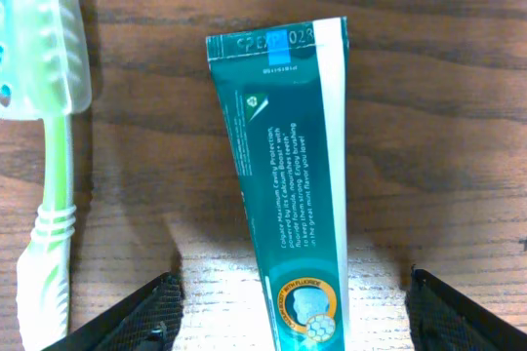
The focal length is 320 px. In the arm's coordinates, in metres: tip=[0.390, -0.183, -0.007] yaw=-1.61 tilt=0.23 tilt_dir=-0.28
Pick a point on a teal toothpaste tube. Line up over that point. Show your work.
Teal toothpaste tube: at (290, 185)
Where the gripper would land: (284, 288)
Error right in the image: about 0.001 m
Error up in the image: about 0.036 m
Image right, in the arm's axes = (cos(yaw), sin(yaw)) = (cos(-1.61), sin(-1.61)) = (-0.039, -0.999)
Image up, in the arm's axes = (-sin(yaw), cos(yaw)) = (0.999, -0.039)
Move = error right * image right + error up * image up = 0.001 * (-0.039, -0.999) + 0.036 * (0.999, -0.039) = (0.036, -0.002) m
Goal = tip + move = (0.390, -0.183) + (0.036, -0.002) = (0.426, -0.185) m
Distance to move = sqrt(0.036^2 + (-0.002)^2) = 0.036 m
Already lined up (within 0.02 m)? 0.036 >= 0.02, so no
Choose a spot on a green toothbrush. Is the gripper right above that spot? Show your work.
Green toothbrush: at (51, 185)
Where the gripper would land: (284, 288)
Error right in the image: about -0.057 m
Error up in the image: about 0.034 m
Image right, in the arm's axes = (cos(yaw), sin(yaw)) = (cos(-1.61), sin(-1.61)) = (-0.039, -0.999)
Image up, in the arm's axes = (-sin(yaw), cos(yaw)) = (0.999, -0.039)
Move = error right * image right + error up * image up = -0.057 * (-0.039, -0.999) + 0.034 * (0.999, -0.039) = (0.036, 0.056) m
Goal = tip + move = (0.390, -0.183) + (0.036, 0.056) = (0.426, -0.127) m
Distance to move = sqrt(0.036^2 + 0.056^2) = 0.067 m
Lined up (within 0.02 m)? 0.067 >= 0.02, so no
